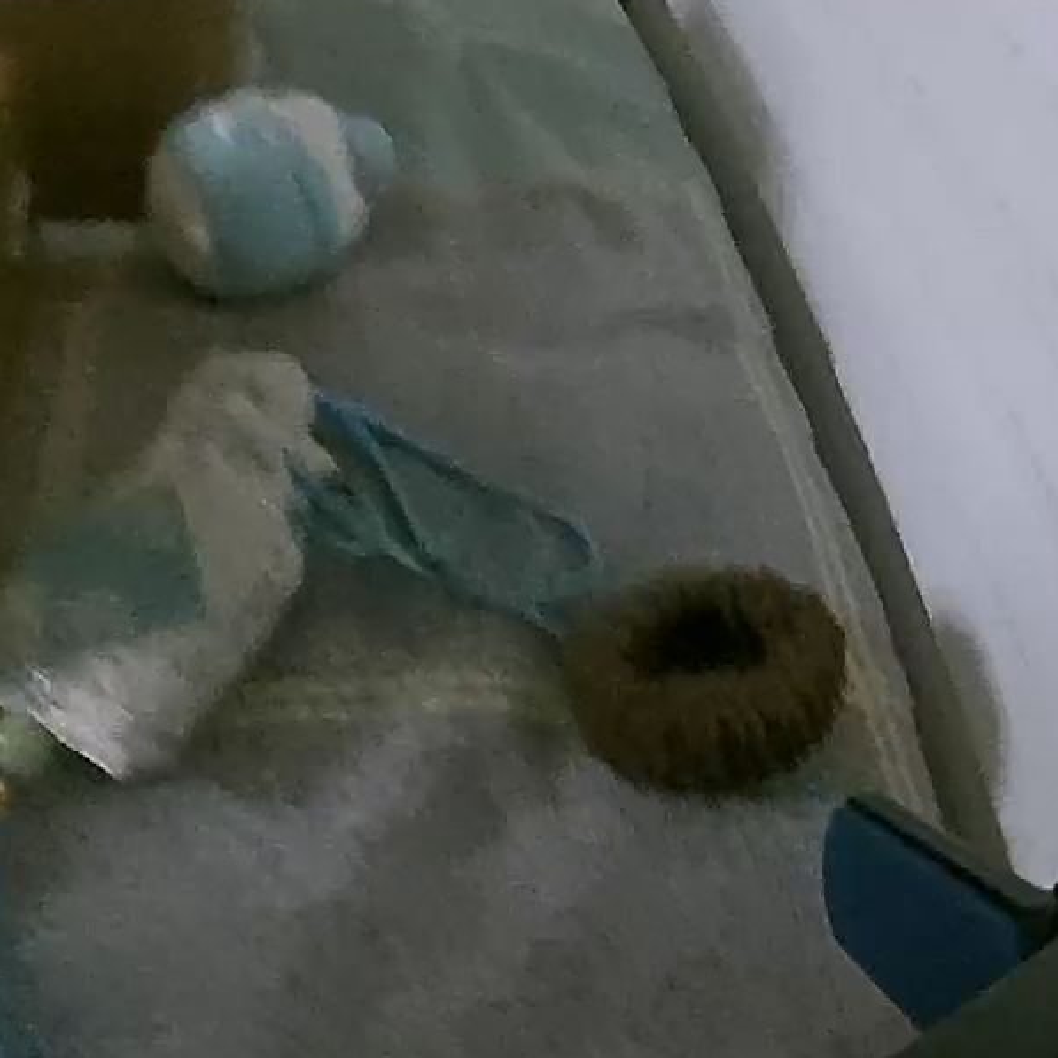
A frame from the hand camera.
Q: Suppose you stand behind the camera facing the same way. Which shoulder, right or left, is the dark brown fuzzy scrunchie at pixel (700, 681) closer to?
A) right B) left
A: A
Q: Rotate the picture 90 degrees anticlockwise: which edge, top or bottom, is the dark brown fuzzy scrunchie now closer to?
A) top B) bottom
A: A
